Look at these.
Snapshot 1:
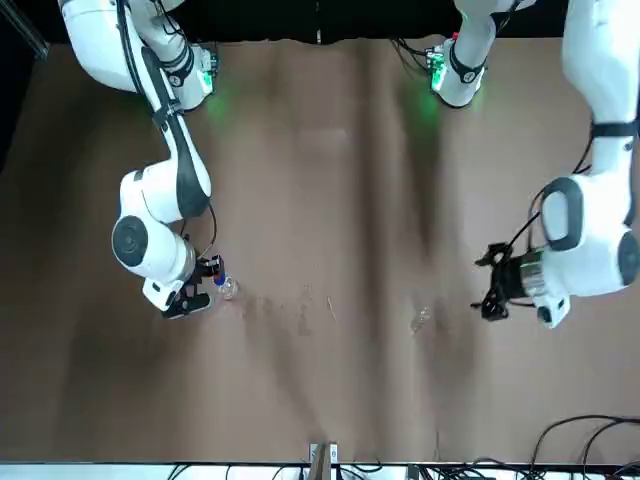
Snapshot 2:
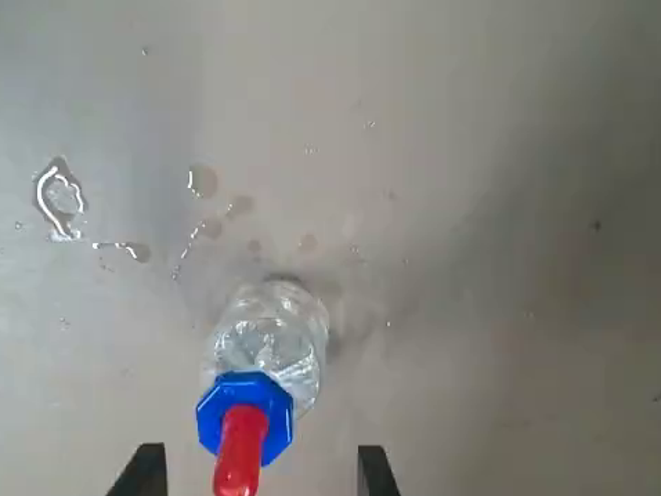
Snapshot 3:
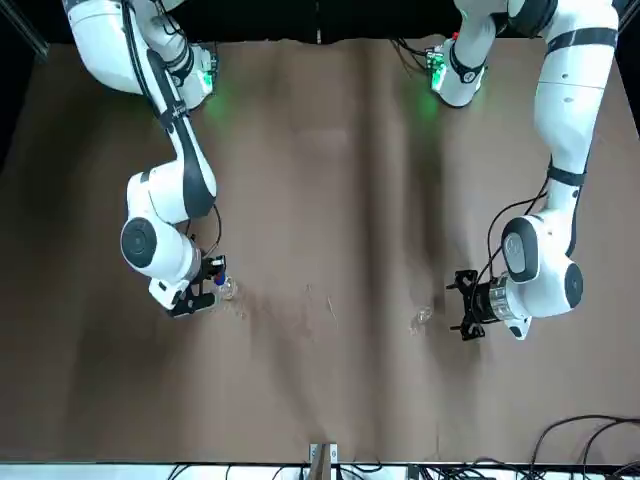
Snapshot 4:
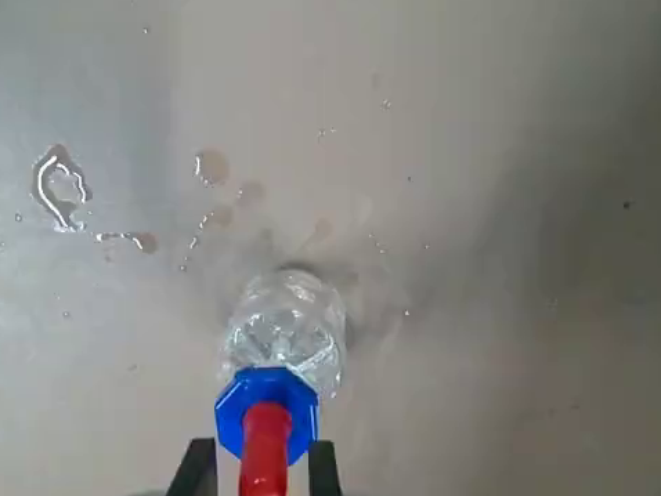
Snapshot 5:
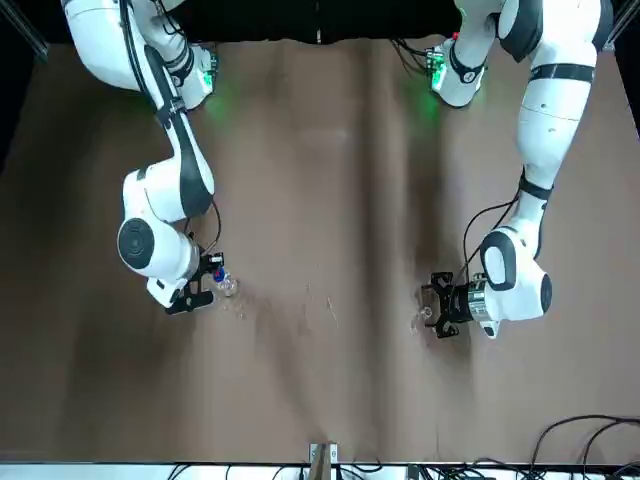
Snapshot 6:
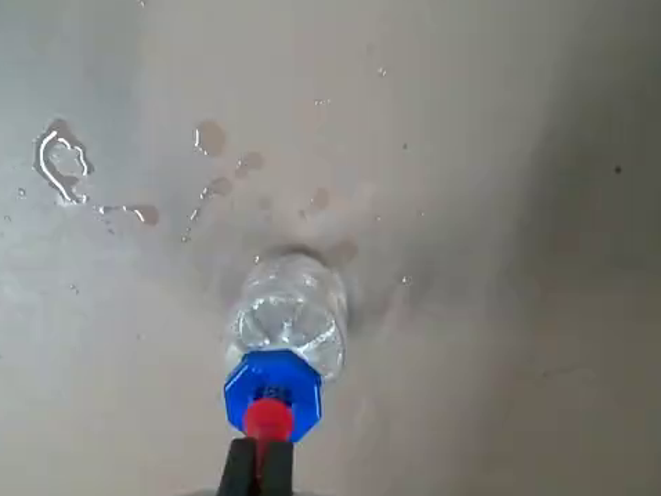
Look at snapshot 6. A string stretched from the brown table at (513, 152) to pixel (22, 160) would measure 253 millimetres.
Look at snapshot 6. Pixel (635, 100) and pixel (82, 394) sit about 336 millimetres from each other.
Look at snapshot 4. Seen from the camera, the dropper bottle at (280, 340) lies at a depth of 220 millimetres.
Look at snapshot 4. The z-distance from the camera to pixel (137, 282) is 280 millimetres.
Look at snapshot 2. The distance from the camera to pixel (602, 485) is 306 millimetres.
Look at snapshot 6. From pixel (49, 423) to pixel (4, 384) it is 36 millimetres.
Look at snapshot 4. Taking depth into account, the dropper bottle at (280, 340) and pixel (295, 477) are 126 millimetres apart.
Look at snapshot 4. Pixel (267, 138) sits 264 millimetres from the camera.
